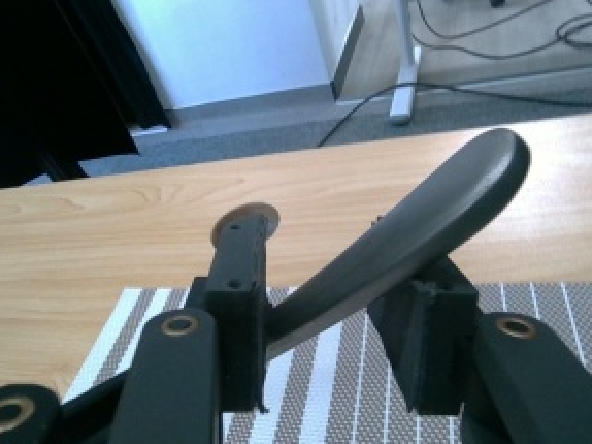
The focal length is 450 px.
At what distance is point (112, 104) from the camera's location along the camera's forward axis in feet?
4.38

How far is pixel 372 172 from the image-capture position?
1.006 feet

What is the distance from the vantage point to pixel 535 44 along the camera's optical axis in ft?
5.09

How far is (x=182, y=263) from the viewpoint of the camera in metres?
0.29

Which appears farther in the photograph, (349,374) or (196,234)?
(196,234)

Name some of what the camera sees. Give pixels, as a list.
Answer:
- table knife (403, 240)

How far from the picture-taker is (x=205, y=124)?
1874mm

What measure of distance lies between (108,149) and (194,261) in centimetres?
130.5

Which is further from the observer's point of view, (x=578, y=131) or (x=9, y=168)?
(x=9, y=168)

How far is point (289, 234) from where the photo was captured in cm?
28.3

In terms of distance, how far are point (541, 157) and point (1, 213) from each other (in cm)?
46.2

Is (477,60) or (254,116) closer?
(477,60)

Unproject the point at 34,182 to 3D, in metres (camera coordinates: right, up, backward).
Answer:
(-0.910, 0.136, -1.525)

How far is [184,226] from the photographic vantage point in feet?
1.06

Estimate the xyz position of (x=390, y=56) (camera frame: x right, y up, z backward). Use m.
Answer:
(0.379, 0.660, -1.812)

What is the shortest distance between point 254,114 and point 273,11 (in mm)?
403

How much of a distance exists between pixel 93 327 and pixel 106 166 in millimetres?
1676

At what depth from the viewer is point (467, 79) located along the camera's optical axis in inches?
59.60
